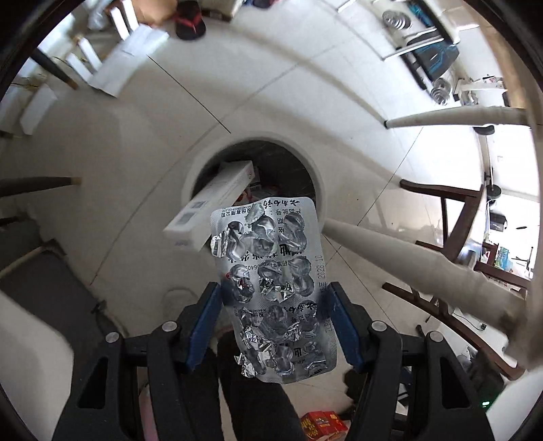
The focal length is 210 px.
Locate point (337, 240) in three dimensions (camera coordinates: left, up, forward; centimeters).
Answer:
(-15.7, -2.3, 49.0)

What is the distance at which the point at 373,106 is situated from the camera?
0.681 meters

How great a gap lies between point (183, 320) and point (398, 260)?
35.6 cm

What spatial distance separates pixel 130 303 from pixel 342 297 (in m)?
0.690

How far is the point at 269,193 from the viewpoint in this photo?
478 millimetres

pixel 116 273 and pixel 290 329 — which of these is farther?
pixel 116 273

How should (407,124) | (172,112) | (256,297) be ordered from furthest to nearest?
(407,124)
(172,112)
(256,297)

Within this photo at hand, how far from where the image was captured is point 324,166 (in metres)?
0.665

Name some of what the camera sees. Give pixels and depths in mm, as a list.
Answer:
- emptied foil blister pack (272, 288): 112 mm
- white waste bin (311, 165): 348 mm

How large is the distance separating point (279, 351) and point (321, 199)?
0.298 meters

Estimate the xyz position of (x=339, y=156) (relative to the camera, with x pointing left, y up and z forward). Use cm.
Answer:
(-23.7, 26.0, 67.7)

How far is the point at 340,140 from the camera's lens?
2.175 feet

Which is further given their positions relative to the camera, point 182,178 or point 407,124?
point 407,124

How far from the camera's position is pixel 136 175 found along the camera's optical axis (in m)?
0.471

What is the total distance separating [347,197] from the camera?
72.6 centimetres

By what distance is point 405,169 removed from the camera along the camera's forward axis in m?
0.820

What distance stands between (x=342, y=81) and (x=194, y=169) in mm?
683

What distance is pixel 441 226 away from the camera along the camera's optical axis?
1067 millimetres
